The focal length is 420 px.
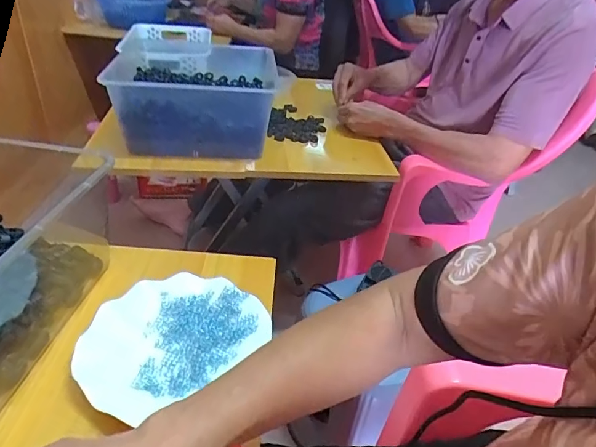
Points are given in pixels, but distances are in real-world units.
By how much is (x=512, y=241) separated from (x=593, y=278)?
0.06 m

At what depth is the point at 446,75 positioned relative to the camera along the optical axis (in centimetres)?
115.7

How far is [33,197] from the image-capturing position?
1200mm

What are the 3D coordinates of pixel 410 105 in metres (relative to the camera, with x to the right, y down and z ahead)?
(0.336, -0.352, 1.267)

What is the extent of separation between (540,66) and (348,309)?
2.514 ft

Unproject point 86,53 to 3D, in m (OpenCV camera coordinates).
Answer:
(-0.797, -0.641, 1.598)

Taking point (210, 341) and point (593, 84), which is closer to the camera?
point (210, 341)

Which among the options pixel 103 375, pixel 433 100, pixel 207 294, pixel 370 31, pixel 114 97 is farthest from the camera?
pixel 370 31

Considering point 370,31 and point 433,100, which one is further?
point 370,31

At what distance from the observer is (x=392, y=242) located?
3.485 feet

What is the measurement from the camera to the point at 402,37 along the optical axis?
6.118ft

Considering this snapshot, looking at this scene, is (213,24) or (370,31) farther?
(370,31)

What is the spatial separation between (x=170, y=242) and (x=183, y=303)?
100.6 cm

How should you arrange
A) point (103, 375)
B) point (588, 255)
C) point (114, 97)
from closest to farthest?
point (588, 255) < point (103, 375) < point (114, 97)

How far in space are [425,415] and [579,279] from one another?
288 mm

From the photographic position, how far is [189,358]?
43.0 cm

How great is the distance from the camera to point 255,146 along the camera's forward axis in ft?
2.65

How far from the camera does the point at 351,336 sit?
0.32 meters

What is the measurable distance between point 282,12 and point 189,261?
1.15 meters

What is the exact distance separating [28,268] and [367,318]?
15.57 inches

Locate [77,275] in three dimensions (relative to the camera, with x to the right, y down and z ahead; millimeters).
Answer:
(-265, 63, 510)

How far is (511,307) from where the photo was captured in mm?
258

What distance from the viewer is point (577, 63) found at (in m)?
0.84
